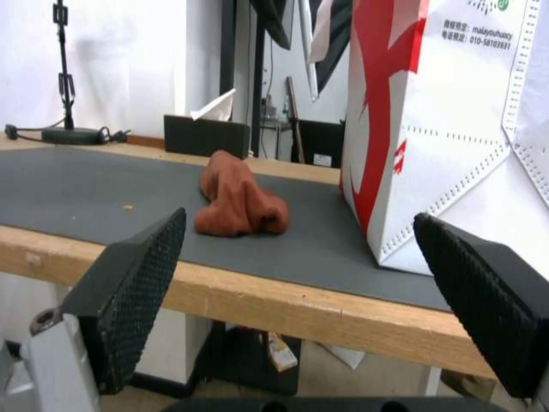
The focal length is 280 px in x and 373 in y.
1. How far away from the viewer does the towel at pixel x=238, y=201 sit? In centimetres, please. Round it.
Looks like 31cm.
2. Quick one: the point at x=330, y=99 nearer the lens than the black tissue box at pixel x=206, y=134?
Nope
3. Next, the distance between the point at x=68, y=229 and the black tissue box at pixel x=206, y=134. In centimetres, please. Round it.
~54cm
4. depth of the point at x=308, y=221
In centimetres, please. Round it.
I'd say 37cm.
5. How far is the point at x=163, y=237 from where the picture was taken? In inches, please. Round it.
The point at x=163, y=237 sits about 4in away.
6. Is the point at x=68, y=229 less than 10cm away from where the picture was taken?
Nope
